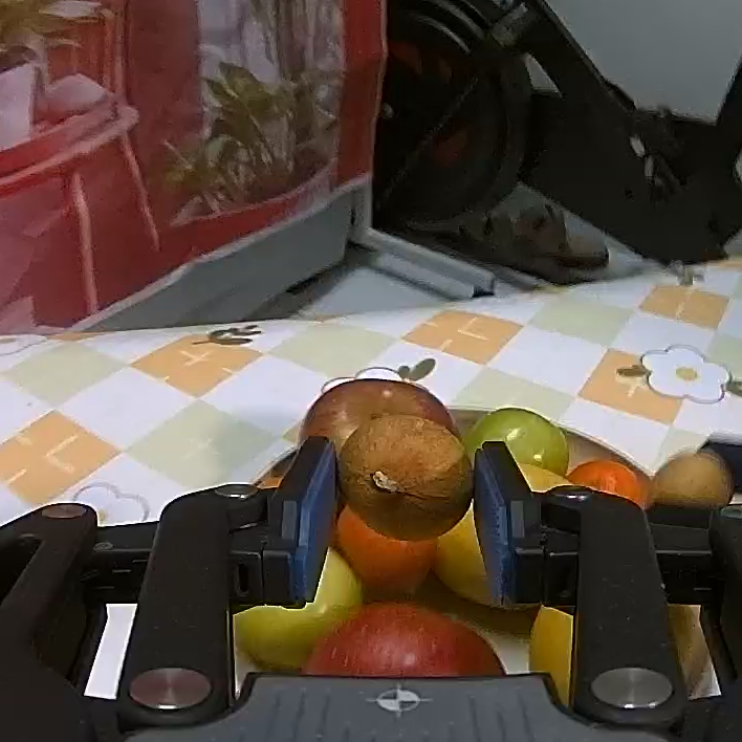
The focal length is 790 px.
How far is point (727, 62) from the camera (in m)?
1.319
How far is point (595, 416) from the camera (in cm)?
40.6
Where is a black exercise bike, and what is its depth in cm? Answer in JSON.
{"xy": [465, 119], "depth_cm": 136.4}
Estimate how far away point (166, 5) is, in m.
0.915
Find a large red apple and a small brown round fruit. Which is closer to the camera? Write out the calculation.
Large red apple: at (384, 639), depth ~ 21.5 cm
Small brown round fruit: at (407, 479), depth ~ 14.4 cm
Comparison: 14.4 < 21.5
Closer to the camera: small brown round fruit
